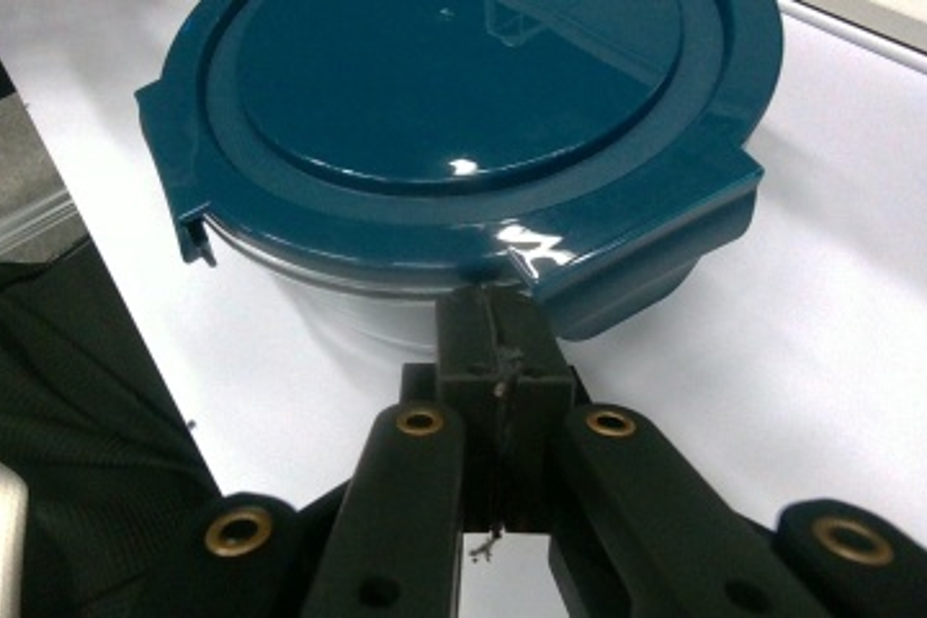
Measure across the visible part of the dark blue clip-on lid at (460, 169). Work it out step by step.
True span ≈ 11.1 cm
Opposite edges: (160, 169), (760, 169)
Apparent span = 760 - 160 = 600 px
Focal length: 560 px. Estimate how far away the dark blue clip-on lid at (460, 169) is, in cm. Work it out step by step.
Depth = focal length × true span / apparent span = 560 × 11.1 / 600 = 10.4 cm
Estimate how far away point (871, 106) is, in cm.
19.1
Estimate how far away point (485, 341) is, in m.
0.078
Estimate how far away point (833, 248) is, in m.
0.167
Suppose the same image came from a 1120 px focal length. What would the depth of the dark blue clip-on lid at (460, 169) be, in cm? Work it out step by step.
Depth = focal length × true span / apparent span = 1120 × 11.1 / 600 = 20.7 cm
